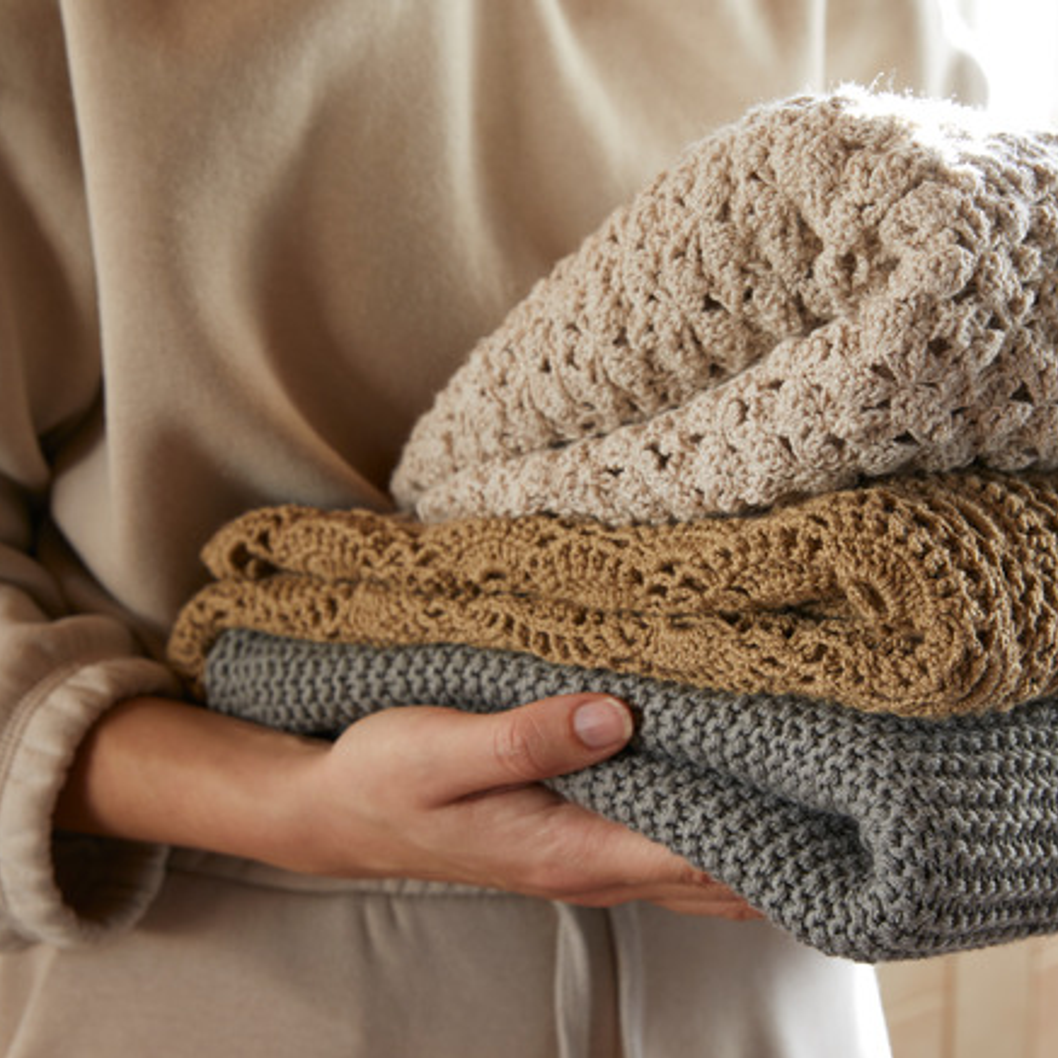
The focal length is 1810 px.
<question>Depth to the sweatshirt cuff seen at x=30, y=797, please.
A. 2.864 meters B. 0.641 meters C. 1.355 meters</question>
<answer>B.</answer>
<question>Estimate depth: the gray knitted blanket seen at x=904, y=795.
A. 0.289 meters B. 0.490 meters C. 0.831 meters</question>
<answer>B.</answer>
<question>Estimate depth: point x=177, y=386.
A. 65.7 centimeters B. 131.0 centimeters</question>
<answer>A.</answer>
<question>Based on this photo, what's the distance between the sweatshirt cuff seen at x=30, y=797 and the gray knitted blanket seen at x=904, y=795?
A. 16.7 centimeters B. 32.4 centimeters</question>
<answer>B.</answer>
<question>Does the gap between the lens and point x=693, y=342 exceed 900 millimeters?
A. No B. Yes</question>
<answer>A.</answer>
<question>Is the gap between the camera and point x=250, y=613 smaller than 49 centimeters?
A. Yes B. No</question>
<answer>B.</answer>
